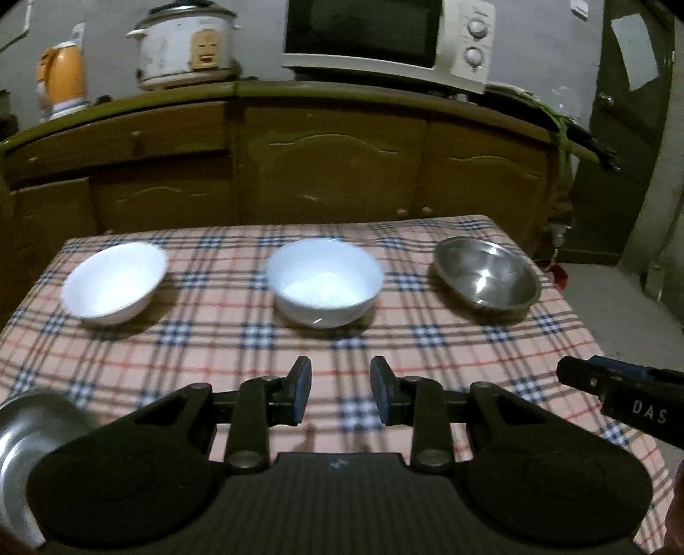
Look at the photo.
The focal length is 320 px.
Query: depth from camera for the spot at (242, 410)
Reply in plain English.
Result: From the viewpoint of this photo, the spot at (242, 410) is 0.077 meters away.
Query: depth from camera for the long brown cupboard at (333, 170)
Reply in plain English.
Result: From the viewpoint of this photo, the long brown cupboard at (333, 170) is 0.556 meters away.
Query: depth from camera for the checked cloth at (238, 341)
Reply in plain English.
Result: From the viewpoint of this photo, the checked cloth at (238, 341) is 0.305 meters away.
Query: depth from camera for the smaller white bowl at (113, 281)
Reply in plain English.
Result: From the viewpoint of this photo, the smaller white bowl at (113, 281) is 0.323 meters away.
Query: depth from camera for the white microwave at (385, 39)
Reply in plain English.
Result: From the viewpoint of this photo, the white microwave at (385, 39) is 0.458 meters away.
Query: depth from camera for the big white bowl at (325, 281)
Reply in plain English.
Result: From the viewpoint of this photo, the big white bowl at (325, 281) is 0.357 meters away.
